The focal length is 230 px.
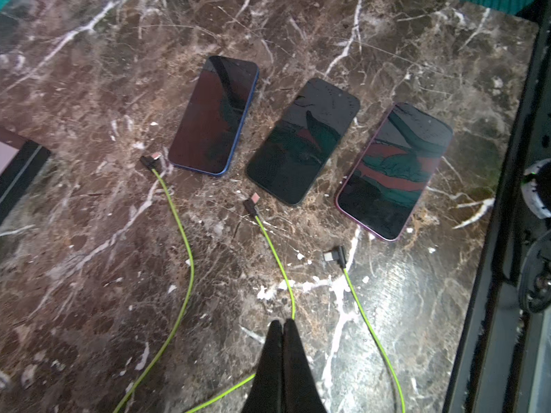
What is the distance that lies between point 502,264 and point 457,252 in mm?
37

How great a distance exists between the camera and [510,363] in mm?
200

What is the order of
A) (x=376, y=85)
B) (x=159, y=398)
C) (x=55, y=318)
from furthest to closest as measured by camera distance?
(x=376, y=85) > (x=55, y=318) > (x=159, y=398)

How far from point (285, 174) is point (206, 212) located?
0.092 meters

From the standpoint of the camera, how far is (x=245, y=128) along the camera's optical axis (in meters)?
0.276

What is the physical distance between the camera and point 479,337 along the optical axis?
20.7 centimetres

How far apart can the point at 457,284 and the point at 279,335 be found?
220 mm

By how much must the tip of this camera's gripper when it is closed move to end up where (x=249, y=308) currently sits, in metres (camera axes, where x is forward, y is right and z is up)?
(0.126, -0.028, -0.042)

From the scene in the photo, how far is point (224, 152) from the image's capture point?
10.24 inches

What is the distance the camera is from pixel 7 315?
0.763 ft

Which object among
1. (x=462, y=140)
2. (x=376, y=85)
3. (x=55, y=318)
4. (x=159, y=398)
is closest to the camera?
(x=159, y=398)

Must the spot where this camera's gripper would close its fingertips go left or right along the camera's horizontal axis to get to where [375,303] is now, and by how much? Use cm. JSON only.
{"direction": "right", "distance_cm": 9.1}

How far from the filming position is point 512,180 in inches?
9.43

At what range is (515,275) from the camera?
0.209 metres

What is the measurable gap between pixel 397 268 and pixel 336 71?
23.4 cm

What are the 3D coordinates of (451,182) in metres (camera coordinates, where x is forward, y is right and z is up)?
(0.245, 0.191, 0.024)

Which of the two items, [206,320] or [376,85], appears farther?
[376,85]

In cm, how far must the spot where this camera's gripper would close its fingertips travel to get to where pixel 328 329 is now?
13.9

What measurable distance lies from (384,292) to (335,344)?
0.210 ft

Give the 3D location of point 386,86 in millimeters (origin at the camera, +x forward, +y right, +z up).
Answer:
(282, 139, 140)

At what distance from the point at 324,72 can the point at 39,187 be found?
1.176ft

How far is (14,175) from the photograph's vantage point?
249 mm

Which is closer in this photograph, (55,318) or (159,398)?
(159,398)

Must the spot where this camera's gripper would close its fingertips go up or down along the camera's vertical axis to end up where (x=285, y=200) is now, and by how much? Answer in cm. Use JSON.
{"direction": "up", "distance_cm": 5.4}

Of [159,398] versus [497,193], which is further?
[497,193]

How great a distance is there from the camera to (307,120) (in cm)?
26.4

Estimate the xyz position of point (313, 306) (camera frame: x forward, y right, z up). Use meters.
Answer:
(0.220, 0.036, -0.088)
